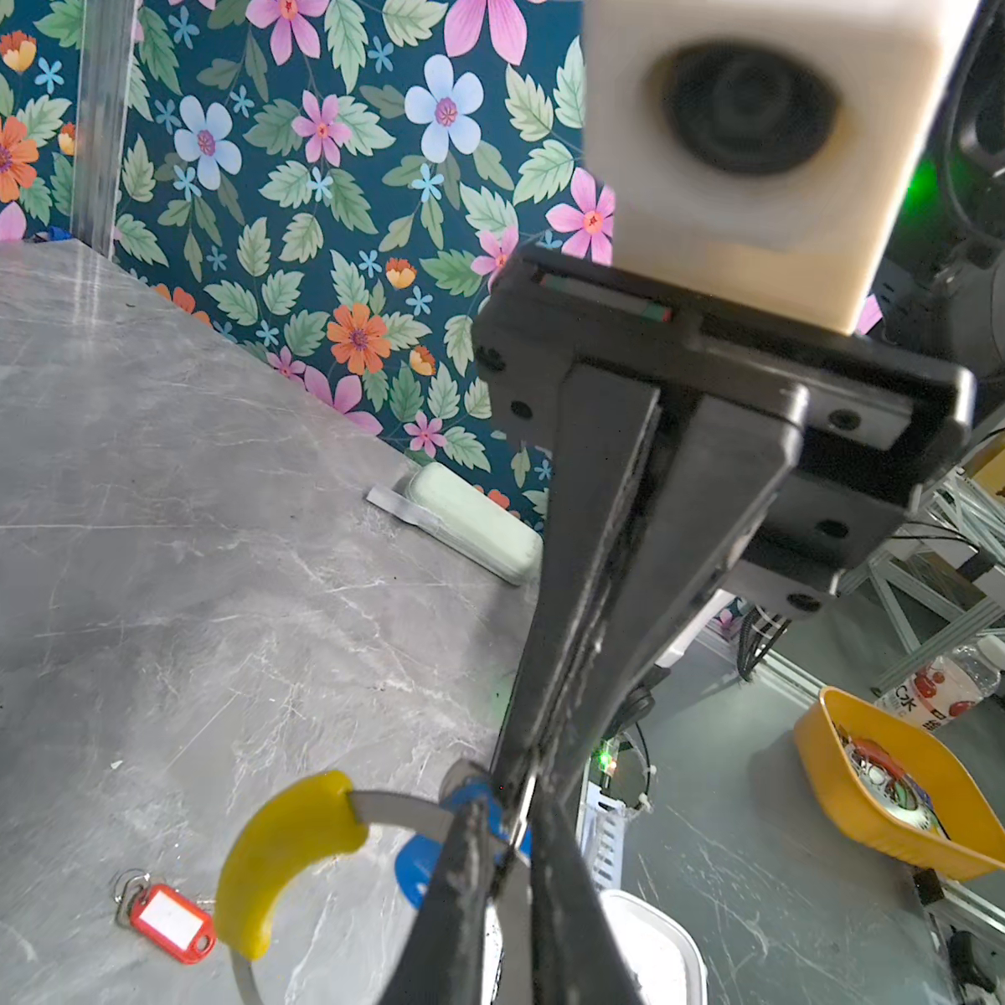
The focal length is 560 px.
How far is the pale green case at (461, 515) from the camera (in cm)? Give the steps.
Actual span ≈ 7.3 cm
Endpoints: (445, 544), (477, 488)
Span in the image = sqrt((477 - 445)^2 + (544 - 488)^2) = 64 px
Distance from the camera = focal length * actual span / span in the image = 560 * 7.3 / 64 = 63.9 cm
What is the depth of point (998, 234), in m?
0.170
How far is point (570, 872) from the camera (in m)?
0.073
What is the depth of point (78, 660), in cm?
37.6
